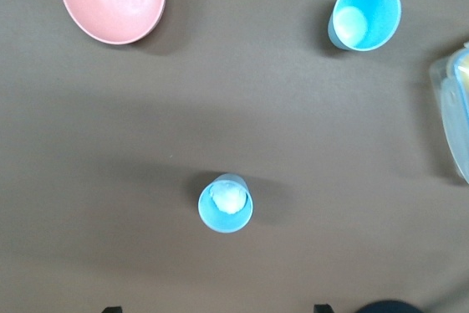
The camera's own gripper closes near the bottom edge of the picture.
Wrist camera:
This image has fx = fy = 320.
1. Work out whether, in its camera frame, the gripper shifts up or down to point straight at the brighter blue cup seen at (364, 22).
up
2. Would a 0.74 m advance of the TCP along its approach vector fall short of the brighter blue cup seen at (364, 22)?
no
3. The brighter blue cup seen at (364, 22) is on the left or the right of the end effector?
right
